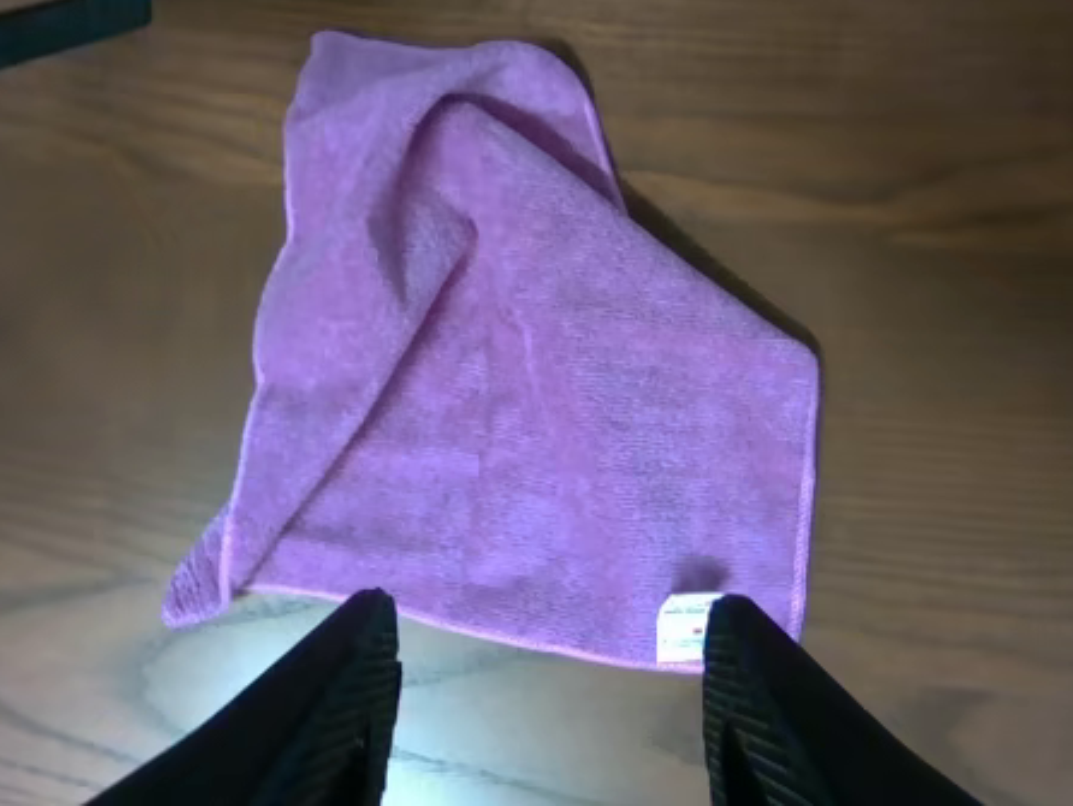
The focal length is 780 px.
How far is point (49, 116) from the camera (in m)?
0.366
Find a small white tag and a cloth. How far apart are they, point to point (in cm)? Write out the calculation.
Small white tag: pixel (686, 609), depth ~ 31.0 cm
Cloth: pixel (525, 448), depth ~ 32.6 cm
Gap in the image plane ~ 9.0 cm
Depth gap = 32.6 - 31.0 = 1.6 cm
Distance = sqrt(gap in the image plane**2 + depth gap**2) = sqrt(9.0**2 + 1.6**2) = 9.1 cm
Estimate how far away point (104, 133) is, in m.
0.363
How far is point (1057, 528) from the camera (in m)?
0.311
